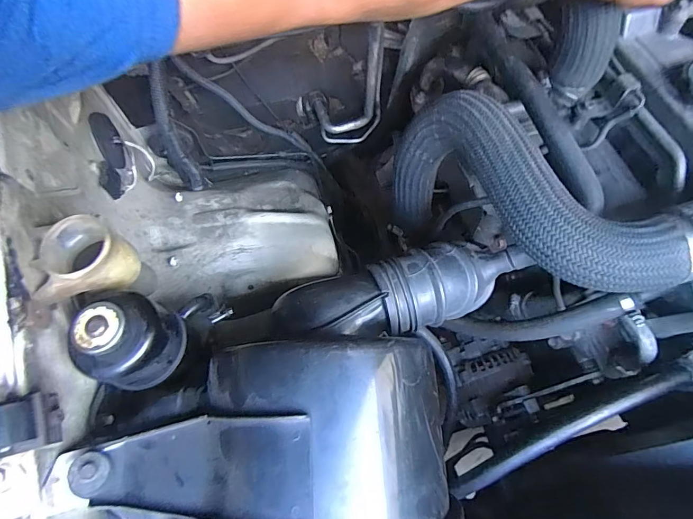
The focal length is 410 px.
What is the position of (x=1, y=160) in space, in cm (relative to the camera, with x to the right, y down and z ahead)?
(-27.7, -7.9, 33.0)

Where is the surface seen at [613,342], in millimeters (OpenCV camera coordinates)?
(318, 98, 490)

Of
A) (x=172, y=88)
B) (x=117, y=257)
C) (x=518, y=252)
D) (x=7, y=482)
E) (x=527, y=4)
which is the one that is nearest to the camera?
(x=7, y=482)

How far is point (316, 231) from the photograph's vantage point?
2.178 ft

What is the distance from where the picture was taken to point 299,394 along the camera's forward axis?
11.32 inches

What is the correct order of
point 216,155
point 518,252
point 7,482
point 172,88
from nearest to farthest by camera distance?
point 7,482
point 518,252
point 172,88
point 216,155

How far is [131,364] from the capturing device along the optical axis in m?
0.318

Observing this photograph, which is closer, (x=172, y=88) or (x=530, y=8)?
(x=530, y=8)

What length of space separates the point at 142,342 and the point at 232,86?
1.377ft

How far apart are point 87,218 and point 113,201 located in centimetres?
18.5

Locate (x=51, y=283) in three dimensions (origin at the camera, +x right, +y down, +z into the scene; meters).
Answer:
(-0.234, 0.019, 0.326)

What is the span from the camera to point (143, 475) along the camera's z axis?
0.305 m

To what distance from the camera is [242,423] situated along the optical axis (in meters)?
0.294

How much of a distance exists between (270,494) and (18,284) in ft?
0.805

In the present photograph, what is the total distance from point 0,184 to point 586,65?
0.556m

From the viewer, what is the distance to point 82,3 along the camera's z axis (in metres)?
0.169

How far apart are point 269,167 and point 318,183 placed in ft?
0.357

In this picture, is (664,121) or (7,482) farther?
(664,121)

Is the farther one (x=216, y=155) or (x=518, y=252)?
(x=216, y=155)

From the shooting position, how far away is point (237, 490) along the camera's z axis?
28.9 cm

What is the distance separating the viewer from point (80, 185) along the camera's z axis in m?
0.448

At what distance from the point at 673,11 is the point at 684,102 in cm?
11.7

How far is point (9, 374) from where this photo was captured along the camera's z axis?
0.950 ft
